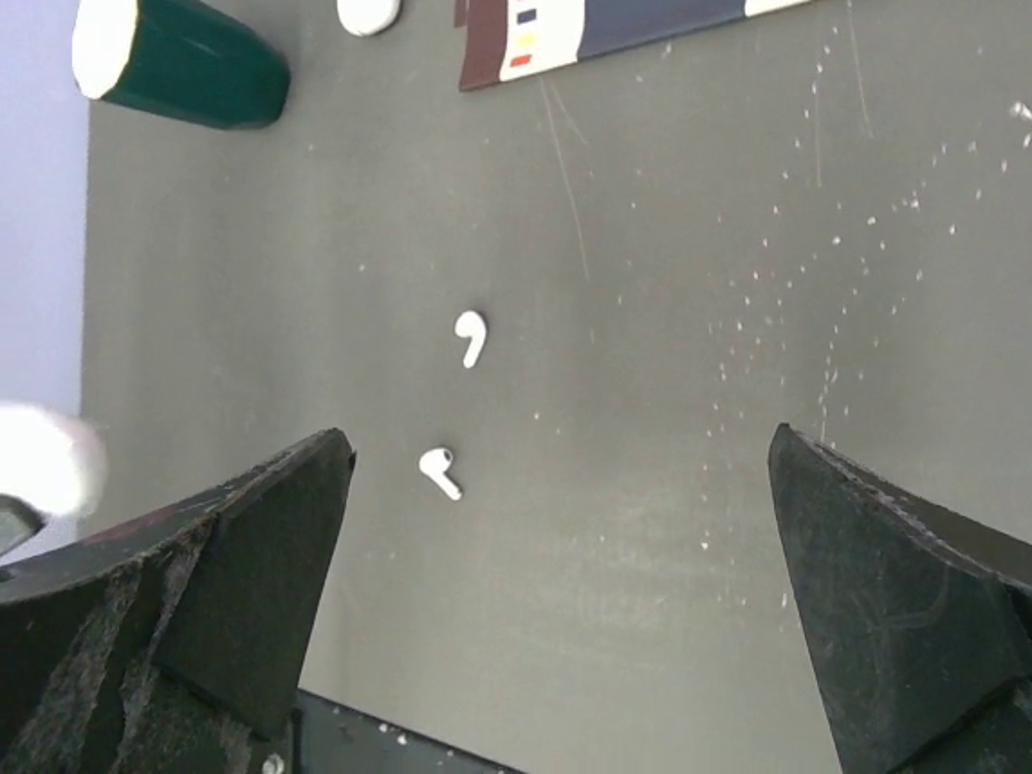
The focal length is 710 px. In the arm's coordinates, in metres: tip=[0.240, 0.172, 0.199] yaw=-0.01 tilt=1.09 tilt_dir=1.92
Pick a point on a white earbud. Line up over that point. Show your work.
White earbud: pixel (435, 462)
Spot straight below the gripper: (806, 434)
Gap right in the picture ≈ -0.210 m
Gap up in the picture ≈ -0.018 m
Picture right, in the arm's axes = (cos(yaw), sin(yaw)) = (cos(-0.01), sin(-0.01)) = (1.000, -0.010)
Picture up, in the arm's axes = (-sin(yaw), cos(yaw)) = (0.010, 1.000)
Move = gap right × picture right + gap up × picture up = -0.210 × (1.000, -0.010) + (-0.018) × (0.010, 1.000) = (-0.210, -0.016) m
New position = tip + move = (0.240, 0.172) + (-0.210, -0.016) = (0.030, 0.156) m
Length of the move = √((-0.210)² + (-0.016)²) = 0.211 m
Lined up before the move (within 0.02 m)? 0.211 ≥ 0.02, so no
